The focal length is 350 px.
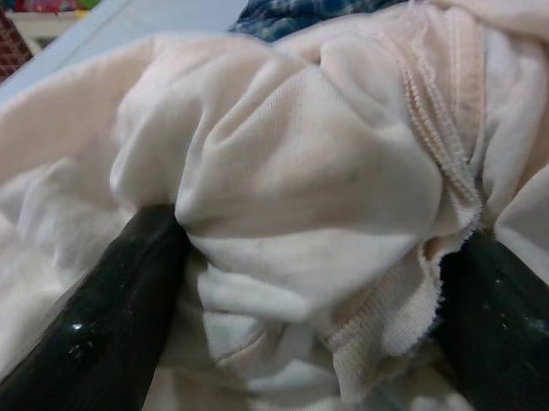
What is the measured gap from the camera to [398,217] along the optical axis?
6.9 centimetres

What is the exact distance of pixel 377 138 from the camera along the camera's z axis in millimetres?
65

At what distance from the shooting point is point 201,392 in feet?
0.278

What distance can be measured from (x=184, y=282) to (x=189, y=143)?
0.034 metres

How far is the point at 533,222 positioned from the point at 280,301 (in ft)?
0.205

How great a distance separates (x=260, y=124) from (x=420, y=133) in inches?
1.31

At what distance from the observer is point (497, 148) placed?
7.8 cm

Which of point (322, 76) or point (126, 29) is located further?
point (126, 29)

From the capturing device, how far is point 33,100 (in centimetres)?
9.2

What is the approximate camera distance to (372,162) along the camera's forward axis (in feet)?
0.214

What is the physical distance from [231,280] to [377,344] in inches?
1.36

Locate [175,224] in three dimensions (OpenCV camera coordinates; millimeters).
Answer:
(-23, 4, 79)

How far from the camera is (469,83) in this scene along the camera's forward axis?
7.9 cm

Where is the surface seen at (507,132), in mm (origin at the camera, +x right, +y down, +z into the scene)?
(52, -17, 78)

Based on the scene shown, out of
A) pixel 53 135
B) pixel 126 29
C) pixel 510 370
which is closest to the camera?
pixel 510 370

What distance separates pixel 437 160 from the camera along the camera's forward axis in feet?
0.238

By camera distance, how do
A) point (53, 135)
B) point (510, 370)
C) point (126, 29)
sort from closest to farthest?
point (510, 370)
point (53, 135)
point (126, 29)

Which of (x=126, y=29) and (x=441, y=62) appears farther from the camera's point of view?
(x=126, y=29)

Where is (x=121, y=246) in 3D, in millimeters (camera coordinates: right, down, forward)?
(-31, 8, 70)

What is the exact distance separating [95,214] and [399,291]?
0.076 m

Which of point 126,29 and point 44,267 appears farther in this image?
point 126,29

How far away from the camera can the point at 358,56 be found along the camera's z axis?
77 millimetres
